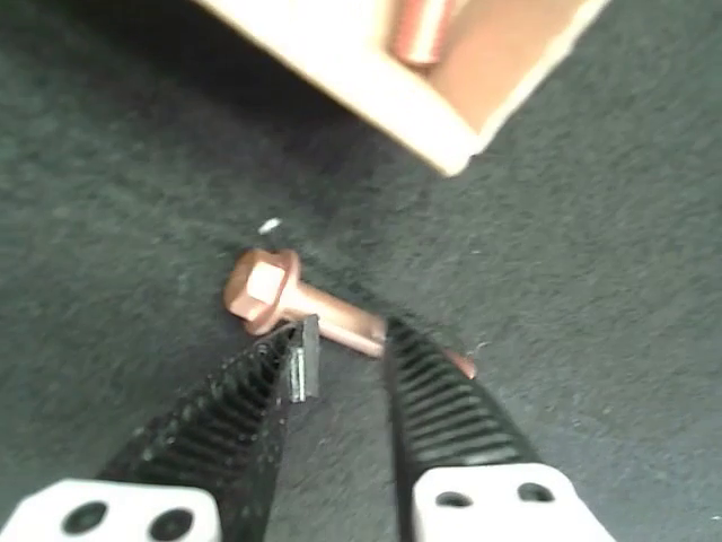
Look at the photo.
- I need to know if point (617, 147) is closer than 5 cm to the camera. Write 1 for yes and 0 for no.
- 0
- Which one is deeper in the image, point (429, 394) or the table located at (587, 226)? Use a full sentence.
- Of the table located at (587, 226) and point (429, 394), the camera is farther from the table located at (587, 226).
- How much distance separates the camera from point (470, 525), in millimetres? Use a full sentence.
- In camera coordinates, point (470, 525) has a depth of 73 mm.
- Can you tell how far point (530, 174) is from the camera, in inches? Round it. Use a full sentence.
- Relative to the camera, point (530, 174) sits at a depth of 5 in.
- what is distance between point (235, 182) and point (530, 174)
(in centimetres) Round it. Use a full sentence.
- The distance of point (235, 182) from point (530, 174) is about 7 cm.
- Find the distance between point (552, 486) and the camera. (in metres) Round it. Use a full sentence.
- From the lens, point (552, 486) is about 0.08 m away.
